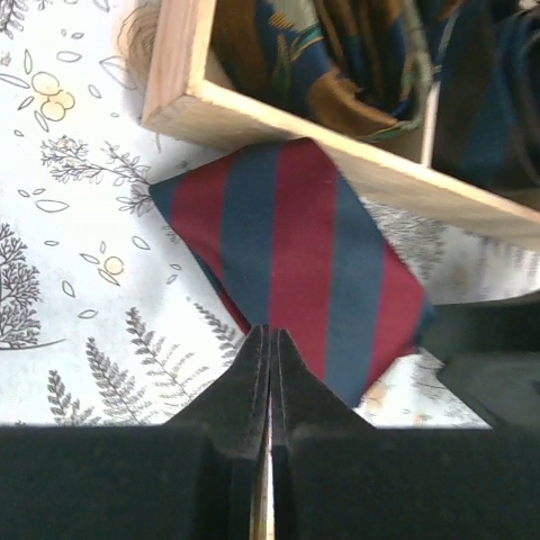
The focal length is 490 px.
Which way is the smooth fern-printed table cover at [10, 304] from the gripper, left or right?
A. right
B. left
B
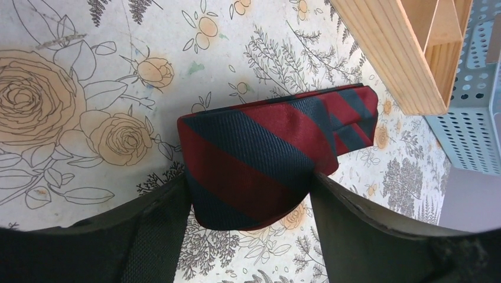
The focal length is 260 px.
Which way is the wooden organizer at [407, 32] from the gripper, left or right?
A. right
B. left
A
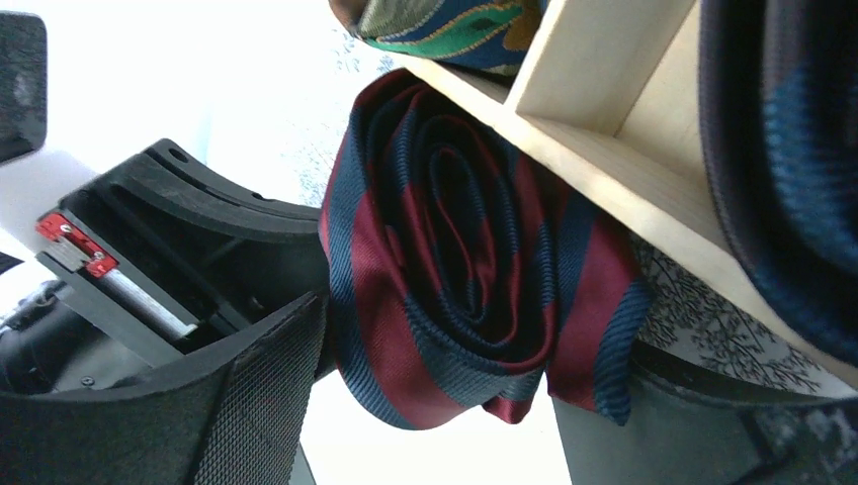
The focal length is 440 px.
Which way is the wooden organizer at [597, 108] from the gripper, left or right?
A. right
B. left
A
